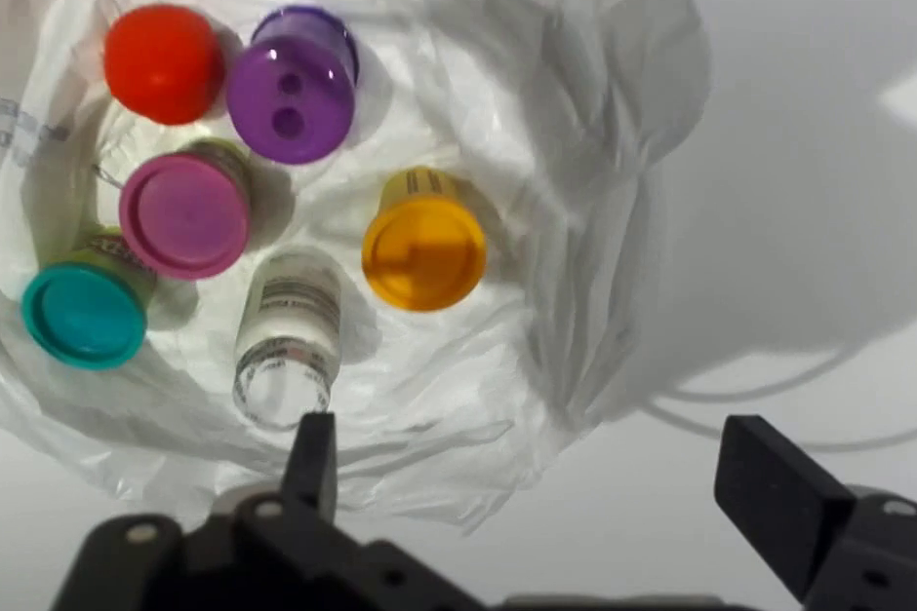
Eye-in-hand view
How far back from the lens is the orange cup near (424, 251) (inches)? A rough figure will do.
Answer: 12 in
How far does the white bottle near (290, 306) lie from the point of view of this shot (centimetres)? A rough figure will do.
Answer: 30 cm
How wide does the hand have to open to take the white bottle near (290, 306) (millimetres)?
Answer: 42 mm
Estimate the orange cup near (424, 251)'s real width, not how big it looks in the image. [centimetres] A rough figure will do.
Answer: 5 cm
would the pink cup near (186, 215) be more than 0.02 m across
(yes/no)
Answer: yes
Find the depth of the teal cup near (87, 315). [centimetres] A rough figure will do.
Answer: 31 cm
